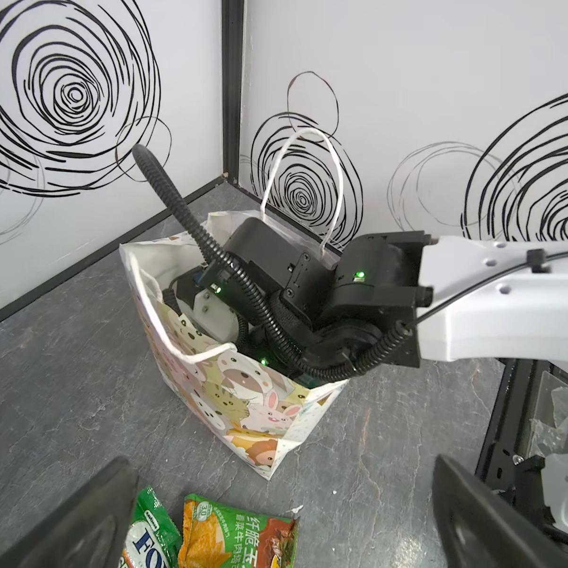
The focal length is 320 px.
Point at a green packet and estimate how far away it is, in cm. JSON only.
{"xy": [228, 537], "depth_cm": 35.6}
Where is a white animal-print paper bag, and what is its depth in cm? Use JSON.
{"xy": [260, 412], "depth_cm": 28.2}
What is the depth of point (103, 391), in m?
0.47
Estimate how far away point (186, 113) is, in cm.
64.3
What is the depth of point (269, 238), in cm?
23.5
